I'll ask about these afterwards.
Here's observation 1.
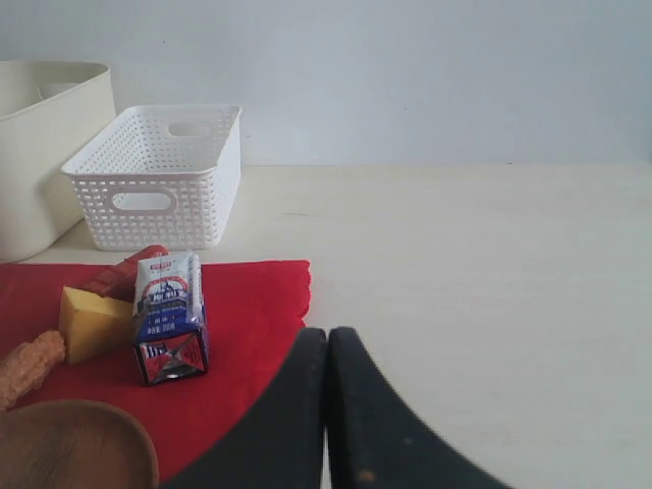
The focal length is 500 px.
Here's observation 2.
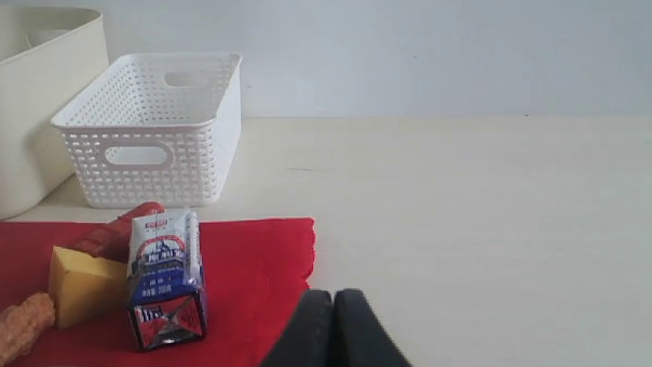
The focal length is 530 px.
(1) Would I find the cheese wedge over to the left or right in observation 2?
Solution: left
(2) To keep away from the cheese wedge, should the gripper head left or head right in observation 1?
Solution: right
